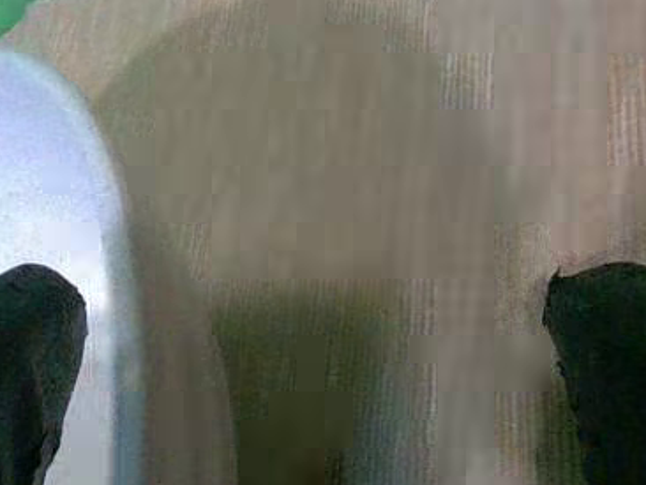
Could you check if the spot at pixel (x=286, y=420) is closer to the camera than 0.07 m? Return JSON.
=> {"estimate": false}
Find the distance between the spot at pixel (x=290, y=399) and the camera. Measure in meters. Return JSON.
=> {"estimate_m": 0.125}
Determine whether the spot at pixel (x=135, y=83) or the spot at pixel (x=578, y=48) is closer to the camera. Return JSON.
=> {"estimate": "spot at pixel (x=578, y=48)"}
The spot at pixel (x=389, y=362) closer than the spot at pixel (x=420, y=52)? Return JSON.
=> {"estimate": true}
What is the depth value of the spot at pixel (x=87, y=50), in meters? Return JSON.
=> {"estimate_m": 0.215}
